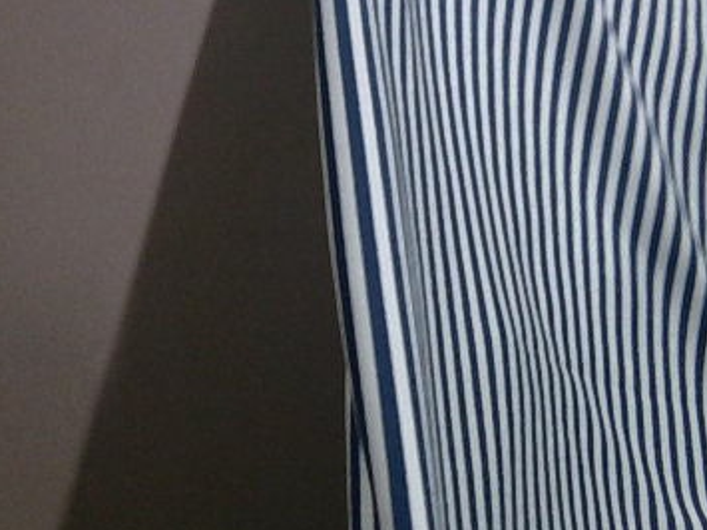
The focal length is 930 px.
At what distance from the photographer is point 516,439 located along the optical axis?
0.253 meters

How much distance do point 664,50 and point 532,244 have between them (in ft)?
0.252

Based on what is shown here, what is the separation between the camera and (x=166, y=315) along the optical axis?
25.0cm

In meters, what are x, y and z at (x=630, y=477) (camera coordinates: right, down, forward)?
(0.080, 0.062, 0.267)

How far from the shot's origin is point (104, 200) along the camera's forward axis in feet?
0.817

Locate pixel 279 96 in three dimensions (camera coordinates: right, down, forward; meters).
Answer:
(-0.021, -0.049, 0.271)

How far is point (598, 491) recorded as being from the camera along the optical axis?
0.859 feet

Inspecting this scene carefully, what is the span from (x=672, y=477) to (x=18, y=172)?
20.2cm

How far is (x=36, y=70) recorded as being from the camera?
248mm

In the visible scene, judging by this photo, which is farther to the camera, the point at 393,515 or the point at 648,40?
the point at 648,40

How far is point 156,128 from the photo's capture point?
0.257m

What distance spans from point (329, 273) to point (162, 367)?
0.178 ft

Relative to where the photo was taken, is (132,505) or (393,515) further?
(132,505)

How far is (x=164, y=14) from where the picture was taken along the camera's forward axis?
26.3 centimetres

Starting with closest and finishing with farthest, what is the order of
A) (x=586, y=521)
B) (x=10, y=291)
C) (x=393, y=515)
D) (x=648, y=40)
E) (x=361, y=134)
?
1. (x=393, y=515)
2. (x=361, y=134)
3. (x=10, y=291)
4. (x=586, y=521)
5. (x=648, y=40)

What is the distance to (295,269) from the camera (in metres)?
0.264

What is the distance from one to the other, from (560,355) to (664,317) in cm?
3.8

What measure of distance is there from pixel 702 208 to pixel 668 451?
7.5cm

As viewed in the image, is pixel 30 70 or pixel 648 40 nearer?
pixel 30 70

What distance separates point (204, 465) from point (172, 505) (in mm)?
13

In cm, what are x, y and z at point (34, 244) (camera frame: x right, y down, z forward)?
(-8.2, -0.5, 24.1)

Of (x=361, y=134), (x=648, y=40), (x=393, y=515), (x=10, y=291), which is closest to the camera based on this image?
(x=393, y=515)

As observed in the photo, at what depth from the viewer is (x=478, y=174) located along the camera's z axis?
26.6cm
